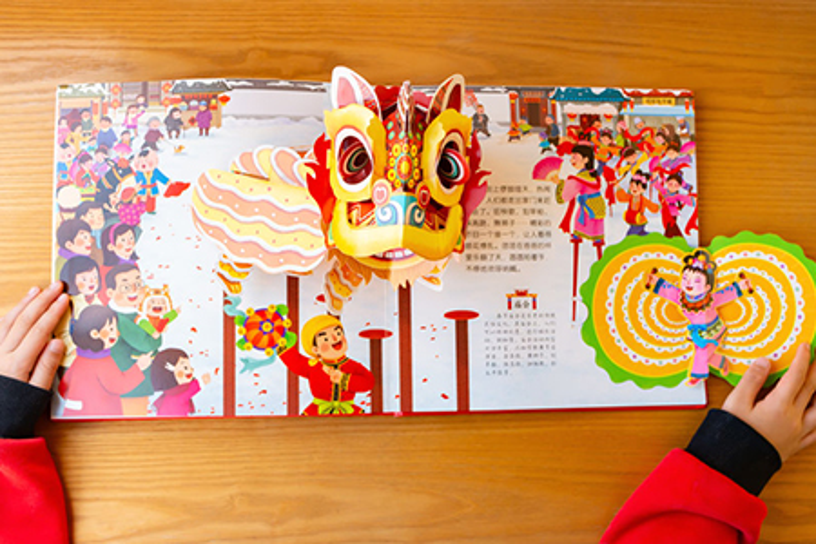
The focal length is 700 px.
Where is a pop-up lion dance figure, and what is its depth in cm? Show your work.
Position in the image: (352, 194)
Opposite edges: (214, 242), (479, 147)
Span in pixels = sqrt((479 - 214)**2 + (242 - 147)**2) = 282 px
Physical span ~ 20.2 cm
Depth = focal length * physical span / span in pixels = 700 * 20.2 / 282 = 50.1 cm
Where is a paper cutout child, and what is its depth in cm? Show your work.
Position in the image: (700, 309)
Opposite edges: (693, 252), (708, 376)
Span in pixels = sqrt((708 - 693)**2 + (376 - 252)**2) = 125 px
Physical span ~ 10.3 cm
Depth = focal length * physical span / span in pixels = 700 * 10.3 / 125 = 57.7 cm
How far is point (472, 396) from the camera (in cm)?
57.5
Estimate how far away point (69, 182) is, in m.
0.576
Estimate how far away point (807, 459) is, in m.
0.590
